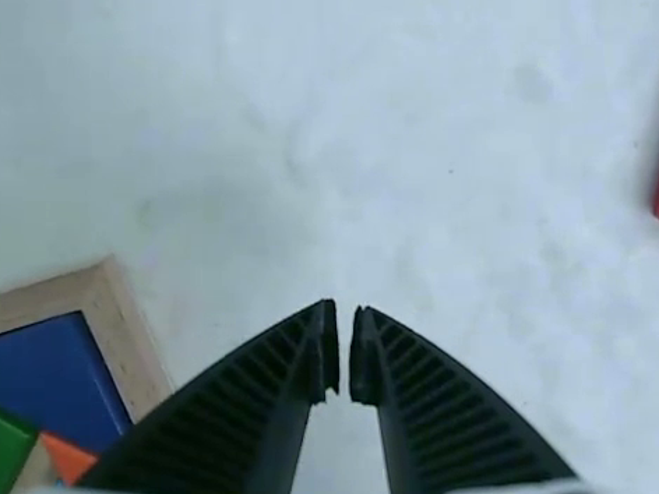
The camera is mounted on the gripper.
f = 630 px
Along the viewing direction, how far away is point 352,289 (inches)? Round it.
6 in

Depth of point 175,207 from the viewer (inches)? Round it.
6 in

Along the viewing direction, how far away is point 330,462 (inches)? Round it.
7 in

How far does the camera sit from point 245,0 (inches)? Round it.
5 in

